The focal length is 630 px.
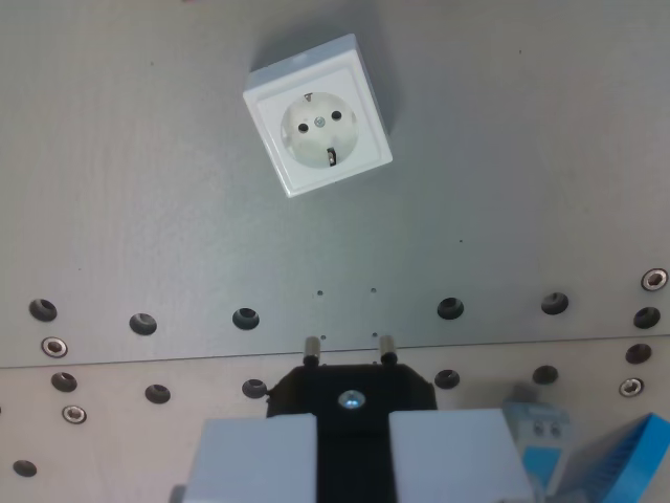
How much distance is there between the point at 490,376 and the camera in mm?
462

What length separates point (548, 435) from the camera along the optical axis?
1.437 feet

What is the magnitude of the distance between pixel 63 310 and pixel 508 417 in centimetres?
31.5

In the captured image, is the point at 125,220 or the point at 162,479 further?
the point at 162,479

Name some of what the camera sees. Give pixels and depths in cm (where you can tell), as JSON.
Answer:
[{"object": "grey plate", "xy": [126, 189], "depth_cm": 38.5}, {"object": "black plug", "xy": [352, 393]}]

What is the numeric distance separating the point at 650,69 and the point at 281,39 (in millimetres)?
208

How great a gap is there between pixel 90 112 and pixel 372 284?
201mm

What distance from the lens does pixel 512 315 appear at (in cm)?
43.6

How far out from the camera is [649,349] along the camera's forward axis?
0.452 meters

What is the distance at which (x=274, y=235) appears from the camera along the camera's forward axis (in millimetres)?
402

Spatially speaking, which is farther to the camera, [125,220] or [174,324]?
[174,324]

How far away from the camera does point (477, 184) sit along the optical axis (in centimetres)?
39.0

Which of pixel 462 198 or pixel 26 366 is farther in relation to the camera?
pixel 26 366

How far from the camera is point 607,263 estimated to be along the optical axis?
0.418 meters

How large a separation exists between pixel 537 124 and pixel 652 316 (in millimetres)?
168

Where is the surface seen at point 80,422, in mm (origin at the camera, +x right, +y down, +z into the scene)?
(-191, 123, 473)

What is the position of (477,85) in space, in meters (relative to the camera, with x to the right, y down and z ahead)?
(0.079, -0.097, 0.360)

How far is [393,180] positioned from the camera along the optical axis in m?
0.387
